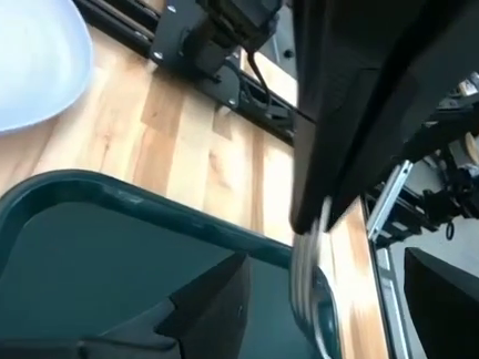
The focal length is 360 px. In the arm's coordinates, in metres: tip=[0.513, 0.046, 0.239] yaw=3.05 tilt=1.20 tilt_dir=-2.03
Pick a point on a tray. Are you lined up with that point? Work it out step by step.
Tray: pixel (90, 247)
Spot straight below the gripper: (309, 274)
Offset right in the image ≈ -0.030 m
Offset up in the image ≈ 0.106 m
Image right, in the arm's axes = (cos(yaw), sin(yaw)) = (cos(3.05), sin(3.05)) = (-0.996, 0.091)
Image up, in the arm's axes = (-sin(yaw), cos(yaw)) = (-0.091, -0.996)
Move = offset right · image right + offset up · image up = -0.030 · (-0.996, 0.091) + 0.106 · (-0.091, -0.996) = (0.020, -0.108) m
Goal = tip + move = (0.513, 0.046) + (0.020, -0.108) = (0.533, -0.062) m
Length of the move = √(0.020² + (-0.108)²) = 0.110 m
Lined up (within 0.02 m)? 0.110 ≥ 0.02, so no
